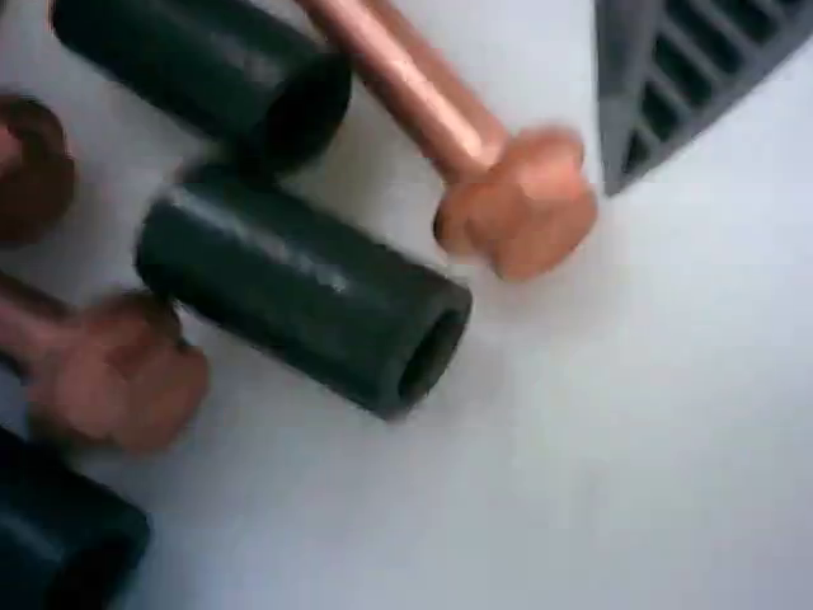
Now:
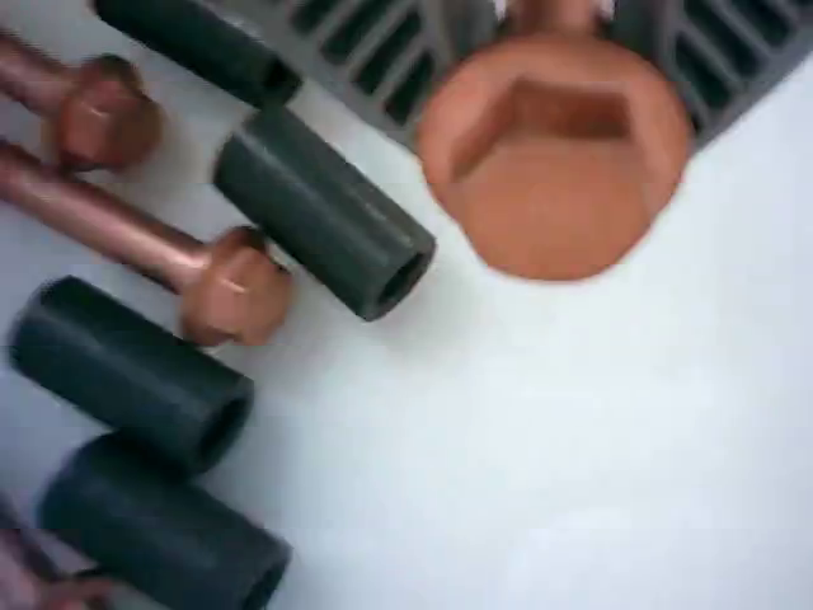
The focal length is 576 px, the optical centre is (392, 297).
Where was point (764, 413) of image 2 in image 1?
out of view
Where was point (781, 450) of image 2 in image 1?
out of view
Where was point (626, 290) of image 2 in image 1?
[749, 227]
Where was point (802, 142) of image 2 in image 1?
out of view
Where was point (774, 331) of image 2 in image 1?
out of view
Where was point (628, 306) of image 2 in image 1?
[743, 252]
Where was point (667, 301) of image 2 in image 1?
[796, 255]
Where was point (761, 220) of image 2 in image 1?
out of view
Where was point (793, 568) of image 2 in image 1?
out of view
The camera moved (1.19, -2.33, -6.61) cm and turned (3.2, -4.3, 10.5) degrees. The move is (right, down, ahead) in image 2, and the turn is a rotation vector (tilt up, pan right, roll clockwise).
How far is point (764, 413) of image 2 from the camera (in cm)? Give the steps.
Same point in image 1: out of view, so can't triangulate
Estimated depth ≈ 21.9 cm
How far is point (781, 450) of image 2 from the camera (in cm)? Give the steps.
Same point in image 1: out of view, so can't triangulate
Estimated depth ≈ 22.4 cm
